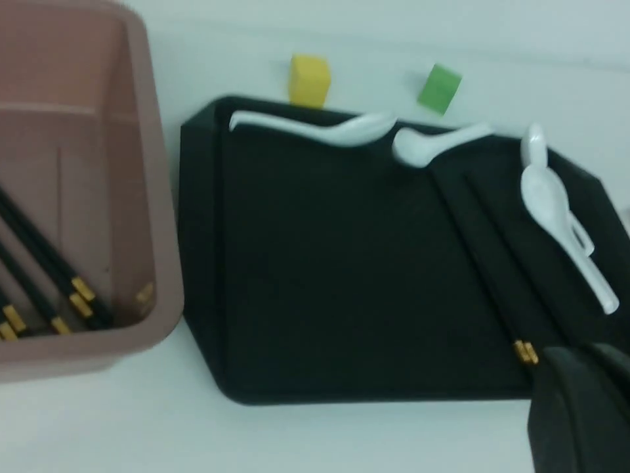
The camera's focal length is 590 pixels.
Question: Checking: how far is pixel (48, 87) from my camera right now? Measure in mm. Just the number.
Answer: 484

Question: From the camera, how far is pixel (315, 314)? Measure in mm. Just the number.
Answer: 441

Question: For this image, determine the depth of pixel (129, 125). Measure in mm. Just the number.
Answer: 423

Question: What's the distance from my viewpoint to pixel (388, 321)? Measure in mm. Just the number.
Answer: 456

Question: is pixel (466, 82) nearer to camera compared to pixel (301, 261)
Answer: no

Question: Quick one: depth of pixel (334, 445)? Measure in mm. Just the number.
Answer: 390

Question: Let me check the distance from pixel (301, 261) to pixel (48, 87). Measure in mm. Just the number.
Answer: 243

